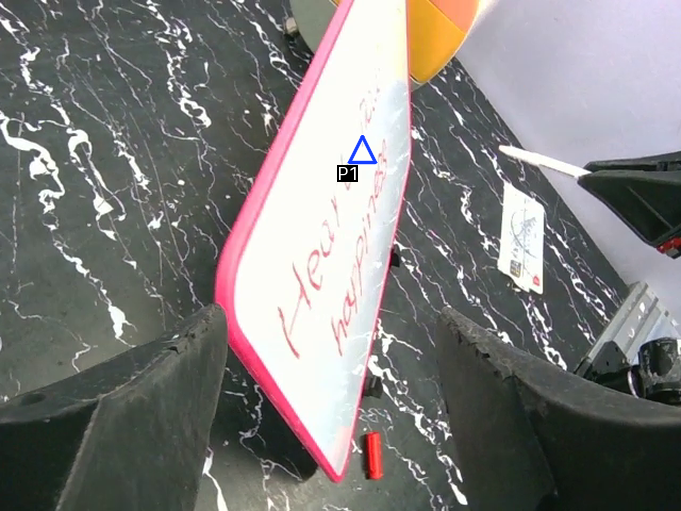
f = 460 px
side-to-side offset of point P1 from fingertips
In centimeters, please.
2.1cm to the right
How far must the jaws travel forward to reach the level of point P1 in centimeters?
19.4cm
